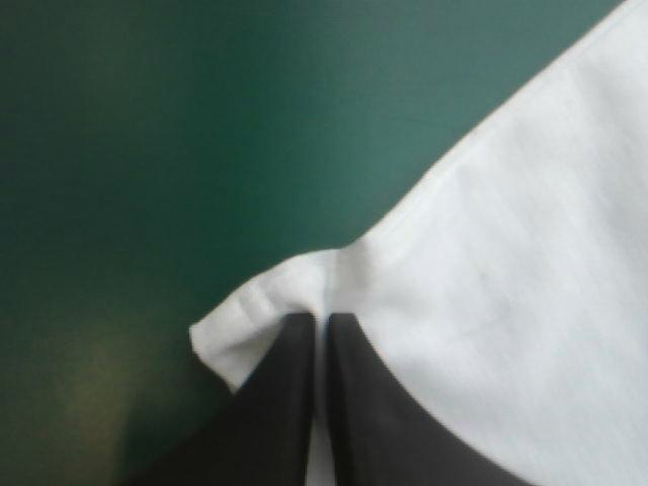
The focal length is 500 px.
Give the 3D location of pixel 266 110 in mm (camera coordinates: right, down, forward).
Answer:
(-14, -28, 130)

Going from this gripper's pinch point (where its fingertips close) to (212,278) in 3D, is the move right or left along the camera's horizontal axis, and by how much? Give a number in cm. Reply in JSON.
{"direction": "left", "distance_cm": 2.8}

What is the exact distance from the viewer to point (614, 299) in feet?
0.40

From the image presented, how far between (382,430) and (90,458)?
81 millimetres

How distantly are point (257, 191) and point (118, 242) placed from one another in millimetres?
36

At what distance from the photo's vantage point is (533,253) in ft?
0.41

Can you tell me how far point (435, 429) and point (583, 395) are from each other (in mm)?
67

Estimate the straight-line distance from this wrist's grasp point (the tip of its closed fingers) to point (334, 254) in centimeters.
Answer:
2.3

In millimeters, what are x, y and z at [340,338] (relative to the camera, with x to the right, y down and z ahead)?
(4, 24, 101)

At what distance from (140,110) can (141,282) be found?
44 mm

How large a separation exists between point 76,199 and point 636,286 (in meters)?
0.14

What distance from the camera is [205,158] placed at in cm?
12.8

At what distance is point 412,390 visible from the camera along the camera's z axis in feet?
0.39

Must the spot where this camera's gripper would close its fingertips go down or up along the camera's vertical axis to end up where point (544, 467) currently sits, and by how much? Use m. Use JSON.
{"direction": "down", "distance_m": 0.026}

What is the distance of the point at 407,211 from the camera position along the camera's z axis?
12.5 cm

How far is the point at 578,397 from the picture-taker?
0.391 feet

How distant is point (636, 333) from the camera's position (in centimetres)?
12.2

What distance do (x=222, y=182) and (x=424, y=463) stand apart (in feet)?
0.28

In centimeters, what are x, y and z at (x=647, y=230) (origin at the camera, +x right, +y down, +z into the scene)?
(8.1, 0.3, 12.5)

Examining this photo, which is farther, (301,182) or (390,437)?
(301,182)

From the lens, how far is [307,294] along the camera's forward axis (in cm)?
11.9

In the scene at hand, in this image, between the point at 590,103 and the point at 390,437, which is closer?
the point at 390,437

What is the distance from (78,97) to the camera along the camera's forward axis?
12.9 cm

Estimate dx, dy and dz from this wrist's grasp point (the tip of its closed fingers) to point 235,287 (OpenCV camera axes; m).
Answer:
(-0.022, -0.015, 0.003)

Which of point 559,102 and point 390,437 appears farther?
point 559,102
